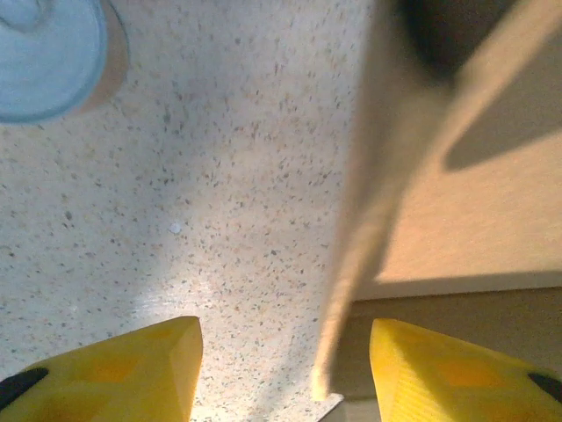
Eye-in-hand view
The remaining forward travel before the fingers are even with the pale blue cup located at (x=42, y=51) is 0.077m.
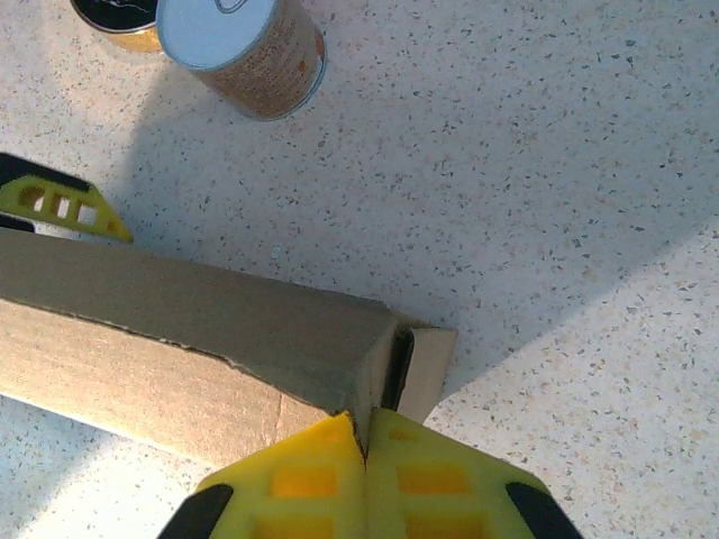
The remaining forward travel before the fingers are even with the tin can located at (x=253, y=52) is 0.181m.
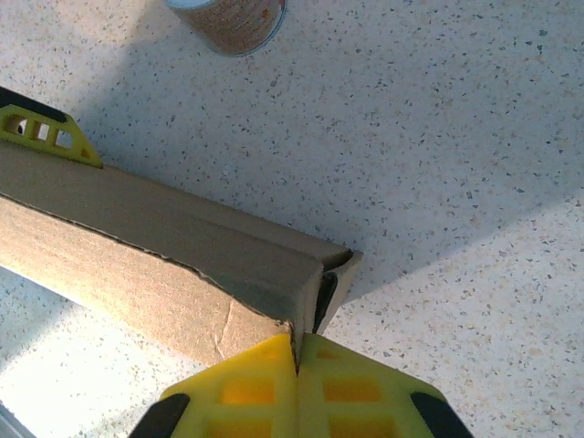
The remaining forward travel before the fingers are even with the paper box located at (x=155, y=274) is 0.016m.
